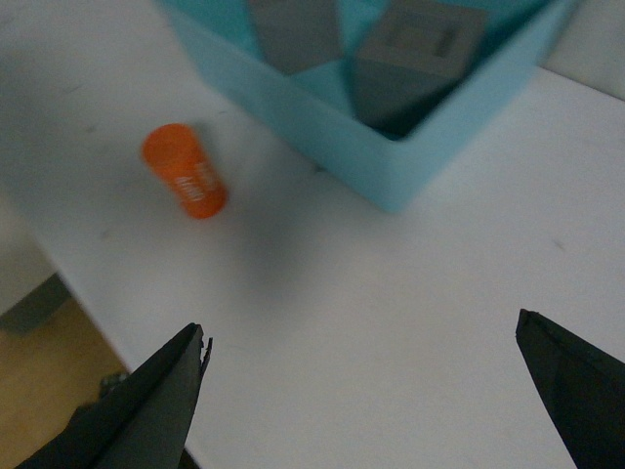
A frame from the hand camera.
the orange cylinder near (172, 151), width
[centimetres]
4.0 cm

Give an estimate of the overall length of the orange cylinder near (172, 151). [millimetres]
91 mm

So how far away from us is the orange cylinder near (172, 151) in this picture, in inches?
11.9 in

